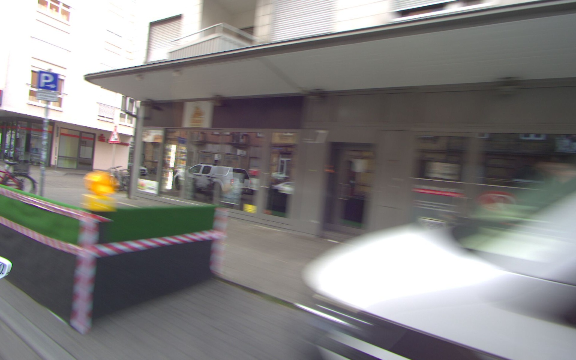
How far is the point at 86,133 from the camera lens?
926 inches

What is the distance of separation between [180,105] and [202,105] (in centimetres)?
107

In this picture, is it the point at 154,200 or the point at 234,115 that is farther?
the point at 154,200

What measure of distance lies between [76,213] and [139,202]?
2.95 m

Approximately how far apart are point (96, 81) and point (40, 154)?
17269 millimetres

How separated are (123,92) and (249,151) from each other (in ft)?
19.9

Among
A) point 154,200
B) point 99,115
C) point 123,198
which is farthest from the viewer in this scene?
point 99,115

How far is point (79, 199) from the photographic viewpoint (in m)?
9.60

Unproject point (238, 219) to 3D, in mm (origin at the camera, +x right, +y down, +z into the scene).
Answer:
(-1427, 854, 8278)

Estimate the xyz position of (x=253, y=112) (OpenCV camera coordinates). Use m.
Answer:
(-0.99, -1.96, 8.05)

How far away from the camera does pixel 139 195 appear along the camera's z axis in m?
10.6

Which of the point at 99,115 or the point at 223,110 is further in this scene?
the point at 99,115

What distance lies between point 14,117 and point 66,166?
4288mm

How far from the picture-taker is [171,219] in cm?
764

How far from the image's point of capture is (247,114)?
816cm

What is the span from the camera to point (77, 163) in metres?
23.2

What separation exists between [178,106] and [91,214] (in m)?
4.18

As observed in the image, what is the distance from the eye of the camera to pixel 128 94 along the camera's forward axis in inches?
390

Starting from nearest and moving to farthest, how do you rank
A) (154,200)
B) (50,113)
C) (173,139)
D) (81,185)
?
(154,200) → (173,139) → (81,185) → (50,113)

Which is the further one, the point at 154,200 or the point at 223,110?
the point at 154,200

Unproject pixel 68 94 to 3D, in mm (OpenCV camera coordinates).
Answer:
(-14962, -6104, 20068)

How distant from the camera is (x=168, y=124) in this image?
9955 mm

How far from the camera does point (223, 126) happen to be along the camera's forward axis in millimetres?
8628
